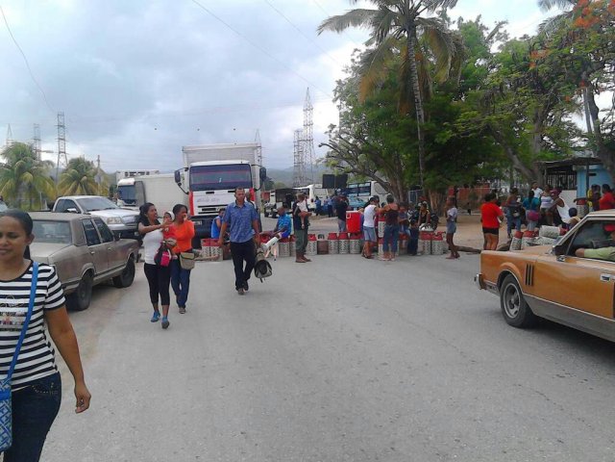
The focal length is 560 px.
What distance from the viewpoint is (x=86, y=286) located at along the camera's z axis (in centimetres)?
899

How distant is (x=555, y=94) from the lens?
13898 millimetres

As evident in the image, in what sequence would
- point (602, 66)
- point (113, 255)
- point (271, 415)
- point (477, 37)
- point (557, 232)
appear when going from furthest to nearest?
point (477, 37)
point (602, 66)
point (113, 255)
point (557, 232)
point (271, 415)

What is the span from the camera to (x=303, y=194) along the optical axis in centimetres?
1490

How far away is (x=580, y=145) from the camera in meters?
40.0

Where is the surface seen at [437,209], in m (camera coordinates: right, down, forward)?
(7.02, -1.16, 30.08)

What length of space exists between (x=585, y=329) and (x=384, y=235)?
881 centimetres

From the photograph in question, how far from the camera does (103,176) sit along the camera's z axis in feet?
193

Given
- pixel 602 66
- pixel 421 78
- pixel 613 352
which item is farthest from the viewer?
pixel 421 78

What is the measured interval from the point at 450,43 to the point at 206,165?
10688 mm

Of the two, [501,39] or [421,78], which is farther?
[501,39]

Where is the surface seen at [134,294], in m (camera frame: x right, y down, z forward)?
(-3.27, 1.19, 10.53)

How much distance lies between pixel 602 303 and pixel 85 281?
732cm

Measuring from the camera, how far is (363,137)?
3384 cm

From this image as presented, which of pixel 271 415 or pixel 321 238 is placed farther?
pixel 321 238

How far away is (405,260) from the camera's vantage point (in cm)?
1454

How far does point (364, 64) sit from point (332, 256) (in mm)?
9798

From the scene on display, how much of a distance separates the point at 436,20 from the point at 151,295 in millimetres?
18368

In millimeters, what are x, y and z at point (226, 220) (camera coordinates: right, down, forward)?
(-1401, -174, 9633)

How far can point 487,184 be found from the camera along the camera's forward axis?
3859cm

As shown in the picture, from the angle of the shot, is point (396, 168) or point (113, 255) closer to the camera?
point (113, 255)

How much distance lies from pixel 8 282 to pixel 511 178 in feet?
131

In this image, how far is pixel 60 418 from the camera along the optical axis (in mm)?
4574
